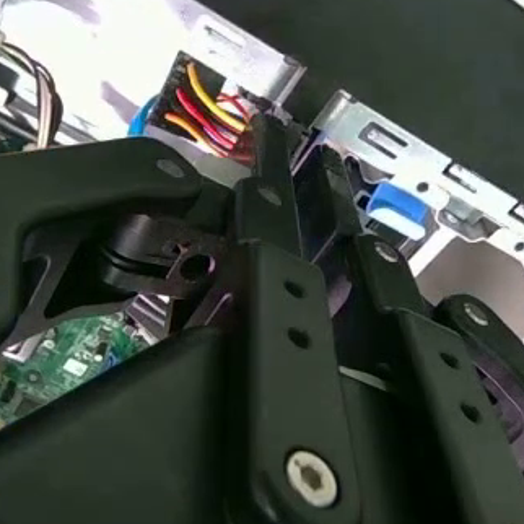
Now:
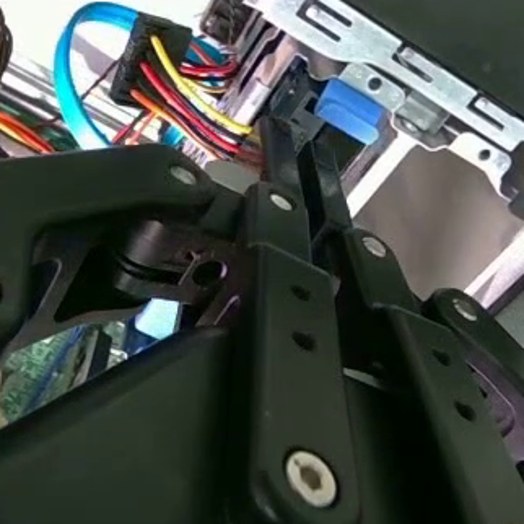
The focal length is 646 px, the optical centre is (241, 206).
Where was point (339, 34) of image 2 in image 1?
[396, 154]
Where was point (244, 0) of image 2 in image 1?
[313, 124]
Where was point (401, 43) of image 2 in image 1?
[450, 160]
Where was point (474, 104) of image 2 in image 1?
[514, 211]
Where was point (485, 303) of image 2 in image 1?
hidden
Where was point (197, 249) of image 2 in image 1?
moved
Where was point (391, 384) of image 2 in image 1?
on the gripper
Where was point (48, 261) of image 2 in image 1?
on the gripper
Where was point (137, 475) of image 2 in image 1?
on the gripper
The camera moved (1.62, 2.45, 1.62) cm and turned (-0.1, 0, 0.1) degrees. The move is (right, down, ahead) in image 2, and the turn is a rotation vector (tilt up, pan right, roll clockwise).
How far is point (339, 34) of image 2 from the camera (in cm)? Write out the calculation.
In image 1: (396, 154)
Lens distortion: small
Corrected for the turn = (396, 154) rotated by (0.1, 0, -0.1) degrees = (396, 153)
Disparity in y = 153 - 34 = 119 px
Pixels from centre = 153 - 206 = -53 px
Depth = (focal length × move down - pixels from centre × move ahead) / disparity = (646 × 2.45 - (-53) × 1.62) / 119 = (1582.7 - (-85.86)) / 119 = 1668.56 / 119 = 14.0 cm
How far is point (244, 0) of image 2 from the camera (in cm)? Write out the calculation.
In image 1: (313, 124)
Lens distortion: small
Corrected for the turn = (313, 124) rotated by (0.1, 0, -0.1) degrees = (313, 123)
Disparity in y = 123 - 0 = 123 px
Pixels from centre = 123 - 206 = -83 px
Depth = (focal length × move down - pixels from centre × move ahead) / disparity = (646 × 2.45 - (-83) × 1.62) / 123 = (1582.7 - (-134.46)) / 123 = 1717.16 / 123 = 14.0 cm
